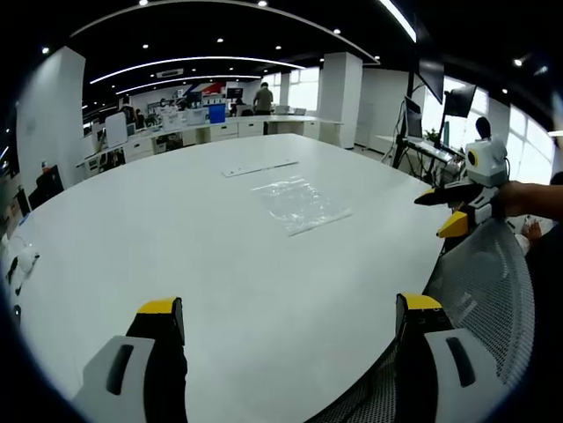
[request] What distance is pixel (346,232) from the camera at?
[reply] 36.6 cm
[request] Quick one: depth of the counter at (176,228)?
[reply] 34.0 cm
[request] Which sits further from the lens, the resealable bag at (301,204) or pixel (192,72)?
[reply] pixel (192,72)
